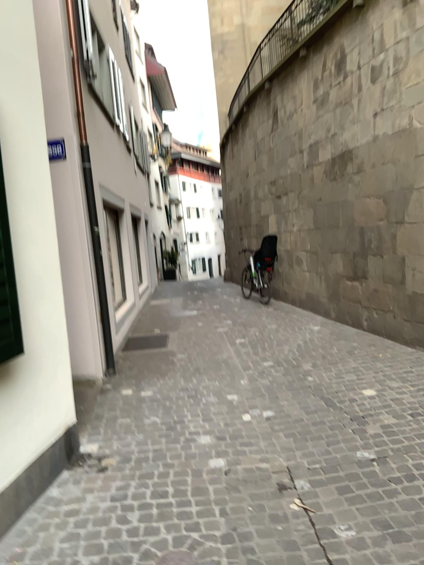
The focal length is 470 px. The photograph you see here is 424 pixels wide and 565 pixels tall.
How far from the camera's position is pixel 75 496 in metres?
2.75

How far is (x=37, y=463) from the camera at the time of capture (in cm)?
282

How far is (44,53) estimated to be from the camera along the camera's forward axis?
3211 millimetres

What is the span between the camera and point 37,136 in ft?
9.76

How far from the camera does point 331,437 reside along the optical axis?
10.9 feet

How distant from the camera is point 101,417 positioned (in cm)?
395

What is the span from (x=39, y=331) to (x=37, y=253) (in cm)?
48

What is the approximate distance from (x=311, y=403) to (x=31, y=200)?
268cm

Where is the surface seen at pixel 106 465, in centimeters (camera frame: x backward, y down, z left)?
(-311, 121, 70)

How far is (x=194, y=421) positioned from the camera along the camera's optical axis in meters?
3.77

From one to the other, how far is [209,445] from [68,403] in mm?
1024

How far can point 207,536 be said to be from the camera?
2.35 meters

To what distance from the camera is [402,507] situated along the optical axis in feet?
8.09

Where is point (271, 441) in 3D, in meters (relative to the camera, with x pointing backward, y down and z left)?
(-3.36, 1.14, -0.42)

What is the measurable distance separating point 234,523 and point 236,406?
162cm

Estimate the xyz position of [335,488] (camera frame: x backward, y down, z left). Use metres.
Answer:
(-2.71, 1.18, -0.70)

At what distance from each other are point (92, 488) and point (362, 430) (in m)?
1.87
